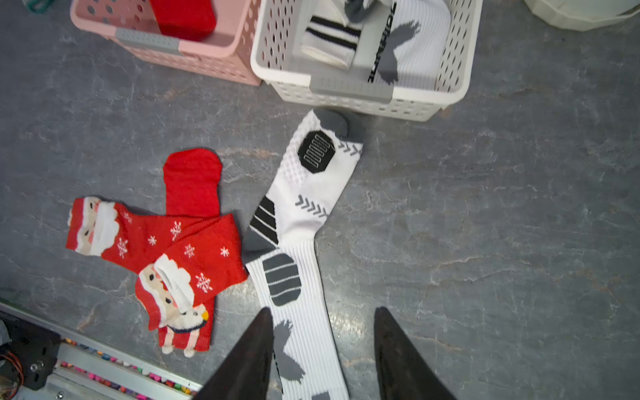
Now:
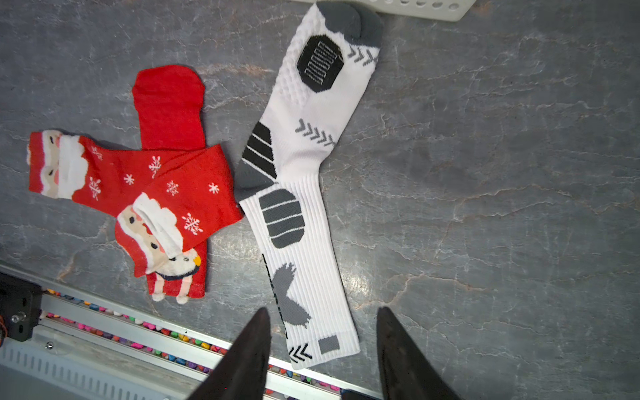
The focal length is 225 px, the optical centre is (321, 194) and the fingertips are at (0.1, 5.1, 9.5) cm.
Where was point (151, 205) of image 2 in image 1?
[169, 265]
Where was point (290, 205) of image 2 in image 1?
[289, 268]
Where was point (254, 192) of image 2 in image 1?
[258, 256]
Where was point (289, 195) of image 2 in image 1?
[288, 259]
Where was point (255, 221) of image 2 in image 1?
[258, 281]
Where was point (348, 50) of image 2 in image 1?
[338, 143]
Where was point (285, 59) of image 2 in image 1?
[288, 148]
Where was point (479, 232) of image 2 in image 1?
[454, 295]
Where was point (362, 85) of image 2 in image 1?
[350, 169]
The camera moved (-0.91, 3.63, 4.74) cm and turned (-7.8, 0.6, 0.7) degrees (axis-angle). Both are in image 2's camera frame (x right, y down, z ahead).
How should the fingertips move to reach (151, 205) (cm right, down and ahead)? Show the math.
In image 1: (169, 265)
Lens distortion: small, but non-square pixels can throw off triangulation
Estimated depth ≈ 24.8 cm
Right of the camera ≈ -18.9 cm
Down from the camera ≈ 1.2 cm
Offset = (right, down, depth) - fingertips = (-18.9, 1.2, 24.8) - (0.1, 5.1, 9.5) = (-19.0, -3.9, 15.3) cm
Would the fingertips close on that exact spot? no
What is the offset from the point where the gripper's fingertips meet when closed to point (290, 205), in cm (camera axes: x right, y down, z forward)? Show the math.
In image 1: (289, 268)
Lens distortion: small, but non-square pixels can throw off triangulation
Estimated depth ≈ 24.6 cm
Right of the camera = (x - centre x) · depth / focal length = (290 - 321) · 24.6 / 225 = -3.4 cm
Down from the camera = (y - centre y) · depth / focal length = (205 - 194) · 24.6 / 225 = 1.2 cm
Offset = (right, down, depth) - fingertips = (-3.4, 1.2, 24.6) - (0.1, 5.1, 9.5) = (-3.5, -3.9, 15.1) cm
Would the fingertips close on that exact spot? no
